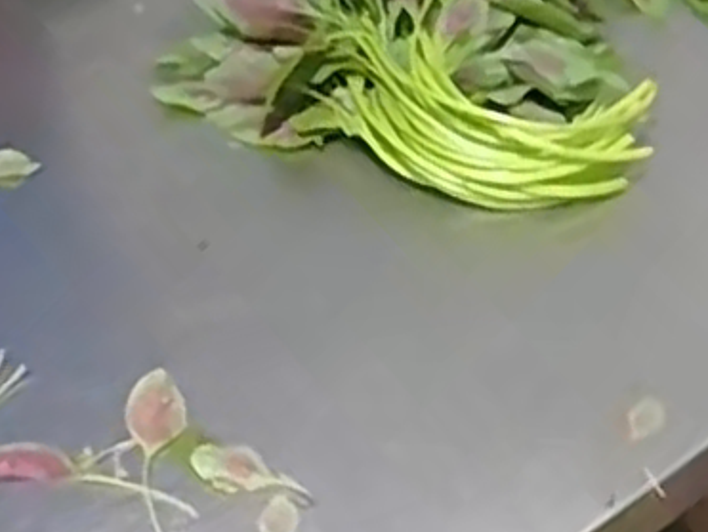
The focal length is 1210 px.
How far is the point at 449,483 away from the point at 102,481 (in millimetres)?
164

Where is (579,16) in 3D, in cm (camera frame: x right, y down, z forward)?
(14.9, -16.5, 79.0)

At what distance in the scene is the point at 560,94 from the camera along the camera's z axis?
737 mm

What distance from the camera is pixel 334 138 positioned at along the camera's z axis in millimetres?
745

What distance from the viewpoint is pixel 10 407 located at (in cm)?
61.8

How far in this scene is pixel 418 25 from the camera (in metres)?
0.740

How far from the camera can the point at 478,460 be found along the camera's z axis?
1.888ft

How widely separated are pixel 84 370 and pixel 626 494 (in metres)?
0.283

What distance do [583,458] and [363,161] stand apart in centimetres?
25.2

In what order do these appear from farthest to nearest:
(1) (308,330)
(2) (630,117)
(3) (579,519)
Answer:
(2) (630,117)
(1) (308,330)
(3) (579,519)

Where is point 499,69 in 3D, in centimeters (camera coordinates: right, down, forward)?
(9.0, -12.1, 74.0)

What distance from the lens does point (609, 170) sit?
693mm

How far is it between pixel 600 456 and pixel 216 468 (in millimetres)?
183

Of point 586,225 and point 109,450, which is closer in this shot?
point 109,450

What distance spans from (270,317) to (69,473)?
5.21 inches

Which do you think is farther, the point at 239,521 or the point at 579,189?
the point at 579,189

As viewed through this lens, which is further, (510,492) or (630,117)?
(630,117)

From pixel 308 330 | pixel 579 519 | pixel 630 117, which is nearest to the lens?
pixel 579 519

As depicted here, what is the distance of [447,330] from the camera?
2.079ft

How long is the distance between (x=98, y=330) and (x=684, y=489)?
12.42 inches

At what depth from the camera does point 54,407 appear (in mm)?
617

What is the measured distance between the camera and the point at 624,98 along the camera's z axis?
0.721 metres

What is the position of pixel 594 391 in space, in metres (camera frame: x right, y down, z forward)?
(0.120, 0.063, 0.595)
